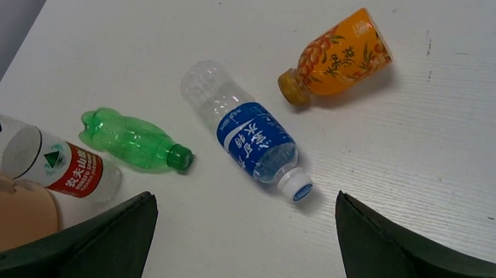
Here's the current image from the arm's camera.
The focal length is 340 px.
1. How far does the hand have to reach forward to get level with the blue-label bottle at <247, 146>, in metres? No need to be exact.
around 0.14 metres
